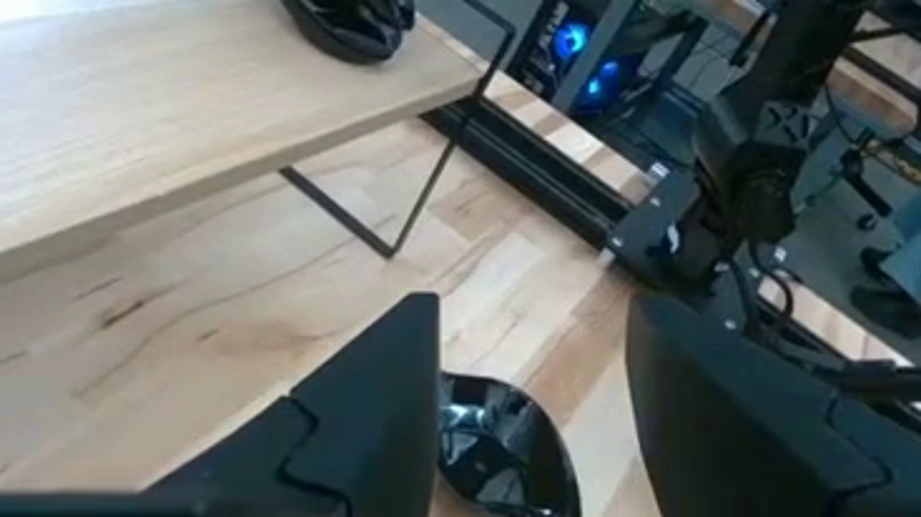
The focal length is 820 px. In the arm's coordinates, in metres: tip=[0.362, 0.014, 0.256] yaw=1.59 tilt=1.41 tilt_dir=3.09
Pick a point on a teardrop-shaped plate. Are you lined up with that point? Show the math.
Teardrop-shaped plate: at (505, 470)
Where the gripper would land if it went straight down: below the image
Gap right in the image ~ 0.114 m
Gap up in the image ~ 0.203 m
Image right, in the arm's axes = (cos(yaw), sin(yaw)) = (cos(1.59), sin(1.59)) = (-0.019, 1.000)
Image up, in the arm's axes = (-sin(yaw), cos(yaw)) = (-1.000, -0.019)
Move = gap right * image right + gap up * image up = 0.114 * (-0.019, 1.000) + 0.203 * (-1.000, -0.019) = (-0.205, 0.110) m
Target = tip + move = (0.362, 0.014) + (-0.205, 0.110) = (0.157, 0.124) m
Length of the move = sqrt((-0.205)**2 + 0.110**2) = 0.233 m
Lined up (within 0.02 m)? 0.233 >= 0.02, so no
